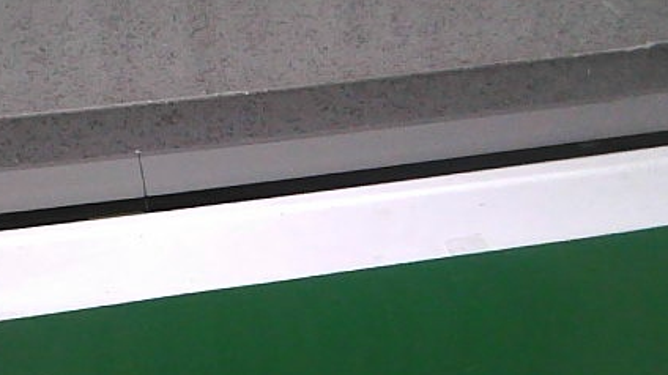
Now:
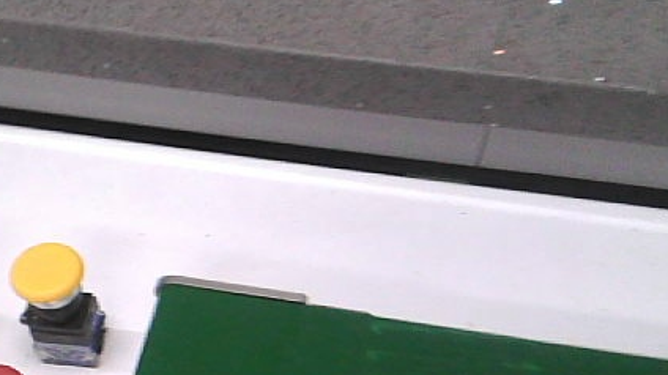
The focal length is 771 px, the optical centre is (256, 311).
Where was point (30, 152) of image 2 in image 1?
out of view
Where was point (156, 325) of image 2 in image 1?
out of view
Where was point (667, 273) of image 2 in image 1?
[317, 238]
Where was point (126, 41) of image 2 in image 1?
out of view
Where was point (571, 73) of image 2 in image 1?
[180, 92]
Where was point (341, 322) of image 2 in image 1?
[12, 327]
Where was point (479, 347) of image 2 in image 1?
[140, 313]
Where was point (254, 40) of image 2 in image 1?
out of view
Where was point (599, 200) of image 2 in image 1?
[256, 199]
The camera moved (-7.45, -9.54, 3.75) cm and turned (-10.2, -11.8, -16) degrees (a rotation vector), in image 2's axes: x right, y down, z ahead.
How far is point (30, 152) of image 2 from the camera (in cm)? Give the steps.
Same point in image 1: out of view, so can't triangulate
Depth by eye ~ 55.5 cm
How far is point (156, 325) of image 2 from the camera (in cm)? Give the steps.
Same point in image 1: out of view, so can't triangulate
Depth by eye ~ 38.8 cm
